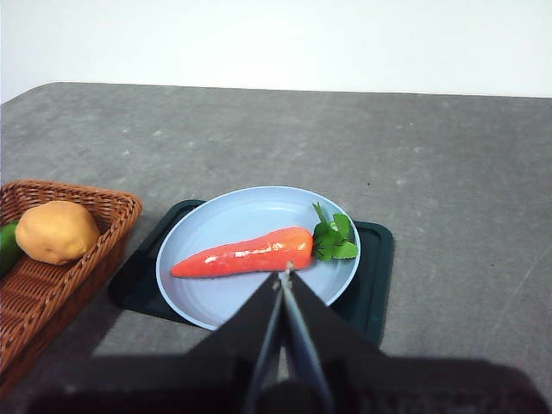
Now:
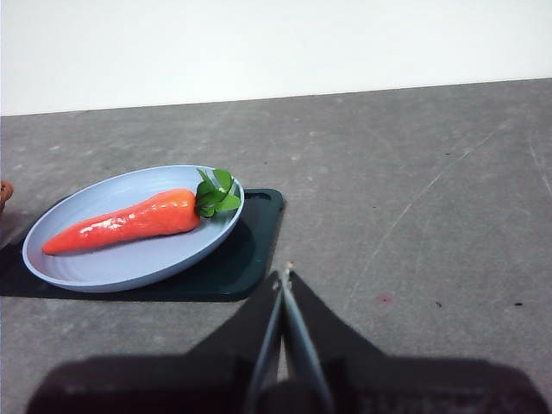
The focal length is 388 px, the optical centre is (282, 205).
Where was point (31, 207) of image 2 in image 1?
[146, 207]
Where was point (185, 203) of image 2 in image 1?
[303, 245]
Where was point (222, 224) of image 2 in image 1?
[334, 266]
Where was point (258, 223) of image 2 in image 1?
[369, 268]
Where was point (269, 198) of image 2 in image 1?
[379, 238]
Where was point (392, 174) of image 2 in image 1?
[510, 222]
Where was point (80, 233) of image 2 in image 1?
[205, 262]
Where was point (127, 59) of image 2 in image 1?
[225, 41]
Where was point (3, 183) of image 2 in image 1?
[132, 199]
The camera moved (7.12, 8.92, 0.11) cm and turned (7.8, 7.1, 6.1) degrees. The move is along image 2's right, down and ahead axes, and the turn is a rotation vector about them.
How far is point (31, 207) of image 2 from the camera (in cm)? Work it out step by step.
Match in image 1: (146, 207)
Lens distortion: small
With the camera's turn undone = (146, 207) rotated by (-7.8, -7.1, -6.1) degrees = (91, 280)
Parallax in y = 280 − 207 = 73 px
Pixels from centre = 280 − 205 = 75 px
Depth = (focal length × move down − pixels from centre × move ahead) / parallax = (388 × 8.92 − 75 × 0.11) / 73 = (3460.96 − 8.25) / 73 = 3452.71 / 73 = 47.3 cm
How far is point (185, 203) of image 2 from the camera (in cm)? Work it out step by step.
Match in image 1: (303, 245)
Lens distortion: small
With the camera's turn undone = (303, 245) rotated by (-7.8, -7.1, -6.1) degrees = (262, 300)
Parallax in y = 300 − 203 = 97 px
Pixels from centre = 300 − 205 = 95 px
Depth = (focal length × move down − pixels from centre × move ahead) / parallax = (388 × 8.92 − 95 × 0.11) / 97 = (3460.96 − 10.45) / 97 = 3450.51 / 97 = 35.6 cm
